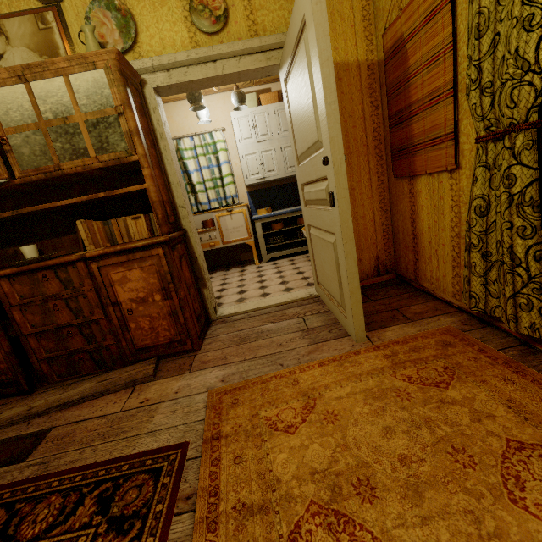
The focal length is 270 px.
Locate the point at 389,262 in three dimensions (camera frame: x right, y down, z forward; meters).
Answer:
(1.23, -0.08, 2.83)

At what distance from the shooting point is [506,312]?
149 centimetres

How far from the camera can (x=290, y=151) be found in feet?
14.7

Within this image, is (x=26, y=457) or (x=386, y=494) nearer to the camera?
(x=386, y=494)

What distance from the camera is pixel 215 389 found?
168cm

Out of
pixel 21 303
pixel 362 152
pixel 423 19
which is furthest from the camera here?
pixel 362 152

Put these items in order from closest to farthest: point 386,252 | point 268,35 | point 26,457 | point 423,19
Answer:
point 26,457, point 423,19, point 268,35, point 386,252

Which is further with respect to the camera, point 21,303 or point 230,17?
point 230,17

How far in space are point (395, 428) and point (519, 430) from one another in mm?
456

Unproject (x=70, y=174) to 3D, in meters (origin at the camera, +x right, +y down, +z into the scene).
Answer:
(-1.46, -0.71, 1.98)

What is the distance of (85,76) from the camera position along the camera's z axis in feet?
5.97

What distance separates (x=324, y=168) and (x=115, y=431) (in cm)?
197

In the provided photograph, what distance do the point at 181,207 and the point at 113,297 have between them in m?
0.96

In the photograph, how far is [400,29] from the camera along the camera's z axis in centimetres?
196

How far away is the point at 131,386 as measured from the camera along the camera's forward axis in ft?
6.29

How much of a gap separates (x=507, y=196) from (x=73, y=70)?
8.83 feet

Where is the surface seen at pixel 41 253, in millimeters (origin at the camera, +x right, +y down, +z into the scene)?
(-2033, -154, 2396)

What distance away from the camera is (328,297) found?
2.38m

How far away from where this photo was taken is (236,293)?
3461 mm

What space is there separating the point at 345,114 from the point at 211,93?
10.3ft

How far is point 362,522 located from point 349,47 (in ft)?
10.2

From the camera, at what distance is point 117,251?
1979 millimetres

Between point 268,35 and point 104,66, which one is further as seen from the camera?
point 268,35
